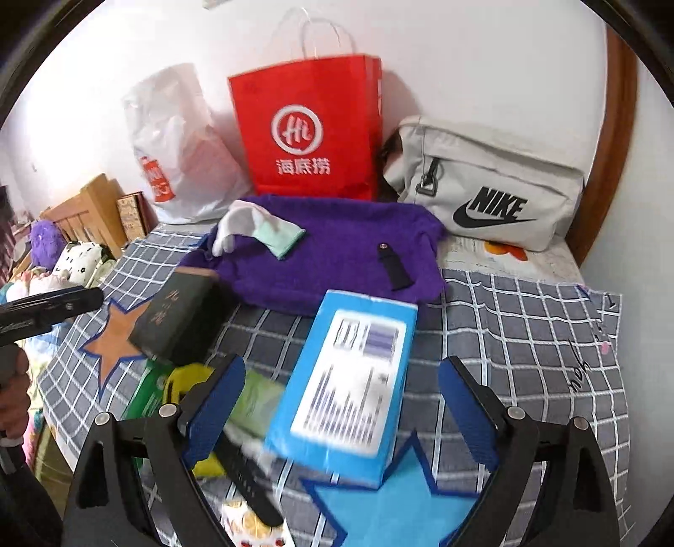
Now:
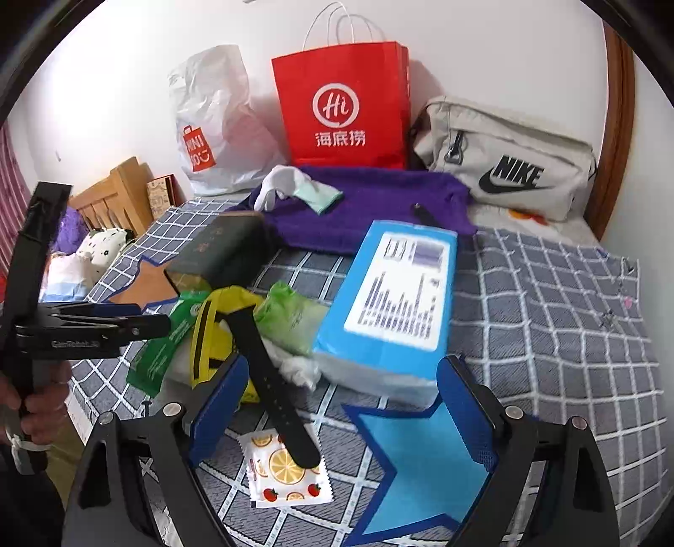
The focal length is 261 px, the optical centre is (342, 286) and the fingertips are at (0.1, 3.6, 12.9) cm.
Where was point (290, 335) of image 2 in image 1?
[247, 421]
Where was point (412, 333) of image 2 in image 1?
[354, 440]
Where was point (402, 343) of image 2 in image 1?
[345, 450]
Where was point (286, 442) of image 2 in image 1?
[253, 507]
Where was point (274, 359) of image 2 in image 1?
[234, 441]
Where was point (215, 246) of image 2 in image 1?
[172, 315]
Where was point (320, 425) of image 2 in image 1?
[280, 495]
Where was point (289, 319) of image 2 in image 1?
[244, 407]
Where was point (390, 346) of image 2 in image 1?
[333, 453]
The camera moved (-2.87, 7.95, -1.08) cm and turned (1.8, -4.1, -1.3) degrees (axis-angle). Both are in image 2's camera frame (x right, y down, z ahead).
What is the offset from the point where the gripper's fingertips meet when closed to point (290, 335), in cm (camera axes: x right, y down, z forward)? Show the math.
In image 1: (247, 421)
Lens distortion: too large to triangulate
Depth ≈ 19.8 cm
Right of the camera ≈ -4.0 cm
Down from the camera ≈ 3.9 cm
From the fingertips = (right, down, depth) − fingertips = (-4.0, 3.9, 19.8) − (0.1, 3.6, 12.9) = (-4.1, 0.3, 6.9) cm
Would the fingertips close on that exact spot? no
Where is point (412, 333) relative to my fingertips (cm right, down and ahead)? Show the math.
In image 1: (354, 440)
Lens distortion: too large to triangulate
Depth ≈ 16.4 cm
Right of the camera ≈ 4.6 cm
Down from the camera ≈ 3.1 cm
From the fingertips = (right, down, depth) − fingertips = (4.6, 3.1, 16.4) − (0.1, 3.6, 12.9) = (4.5, -0.5, 3.5) cm
Would the fingertips close on that exact spot? no
